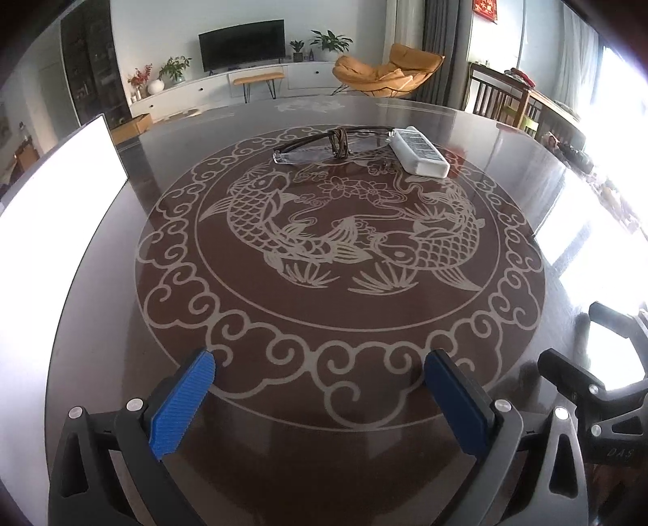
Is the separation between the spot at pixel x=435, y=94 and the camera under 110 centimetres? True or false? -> false
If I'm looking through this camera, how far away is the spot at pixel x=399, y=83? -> approx. 132 centimetres
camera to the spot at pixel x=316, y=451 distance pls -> approx. 9 centimetres
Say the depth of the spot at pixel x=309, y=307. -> approx. 13 centimetres
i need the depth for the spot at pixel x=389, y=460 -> approx. 9 centimetres
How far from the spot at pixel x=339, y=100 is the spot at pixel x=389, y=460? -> approx. 52 centimetres
